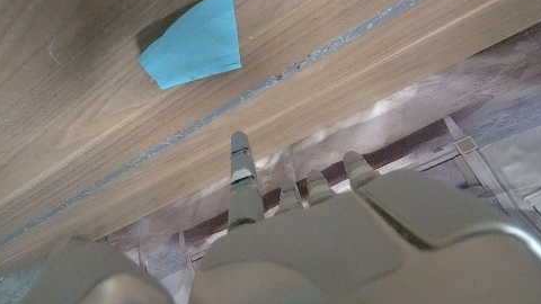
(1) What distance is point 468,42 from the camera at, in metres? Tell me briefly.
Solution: About 0.411 m from the camera.
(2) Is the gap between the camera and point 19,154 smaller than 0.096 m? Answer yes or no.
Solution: no
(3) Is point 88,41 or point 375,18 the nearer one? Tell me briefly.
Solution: Point 88,41 is nearer the lens.
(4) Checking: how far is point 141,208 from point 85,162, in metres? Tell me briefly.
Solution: Just about 0.294 m.
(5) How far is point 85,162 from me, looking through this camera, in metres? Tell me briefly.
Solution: Around 0.292 m.
